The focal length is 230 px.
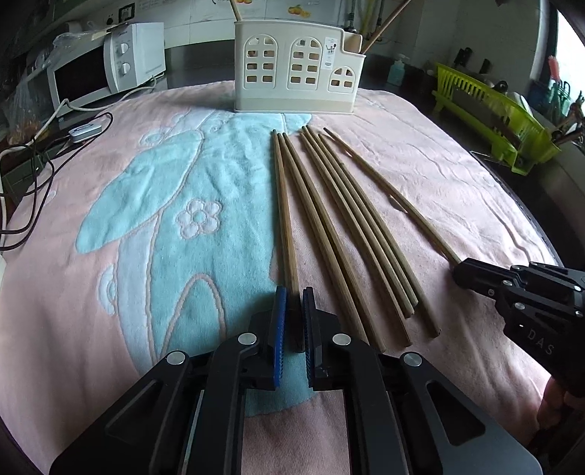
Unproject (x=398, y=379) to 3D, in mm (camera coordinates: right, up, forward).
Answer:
(35, -47, 60)

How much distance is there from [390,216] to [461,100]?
0.67 m

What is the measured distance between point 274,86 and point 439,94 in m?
0.68

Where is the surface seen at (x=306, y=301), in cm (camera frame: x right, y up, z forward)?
(0.7, -3.0, 10.8)

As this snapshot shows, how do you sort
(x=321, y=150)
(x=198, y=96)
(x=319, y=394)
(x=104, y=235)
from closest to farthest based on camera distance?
1. (x=319, y=394)
2. (x=104, y=235)
3. (x=321, y=150)
4. (x=198, y=96)

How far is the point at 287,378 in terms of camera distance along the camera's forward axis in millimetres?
101

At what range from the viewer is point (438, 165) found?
25.7cm

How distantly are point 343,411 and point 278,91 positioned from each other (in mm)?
357

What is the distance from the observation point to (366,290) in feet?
0.44

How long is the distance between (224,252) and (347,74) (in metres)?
0.31

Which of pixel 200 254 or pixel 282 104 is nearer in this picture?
pixel 200 254

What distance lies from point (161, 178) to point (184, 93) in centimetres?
33.6

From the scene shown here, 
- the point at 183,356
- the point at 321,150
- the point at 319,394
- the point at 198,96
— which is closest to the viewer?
the point at 183,356

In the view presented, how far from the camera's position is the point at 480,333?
0.12m

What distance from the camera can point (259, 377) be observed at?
65mm

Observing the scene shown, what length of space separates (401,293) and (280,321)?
0.08m

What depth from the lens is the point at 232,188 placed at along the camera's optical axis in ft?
0.61

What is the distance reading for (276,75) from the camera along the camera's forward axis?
264 mm

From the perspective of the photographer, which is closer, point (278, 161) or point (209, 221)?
point (209, 221)

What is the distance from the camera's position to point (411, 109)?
1.446 feet

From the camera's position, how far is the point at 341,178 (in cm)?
20.2

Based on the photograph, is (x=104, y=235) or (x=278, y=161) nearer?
(x=104, y=235)

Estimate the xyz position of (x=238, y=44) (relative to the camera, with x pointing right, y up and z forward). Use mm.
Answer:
(-73, 256, 221)
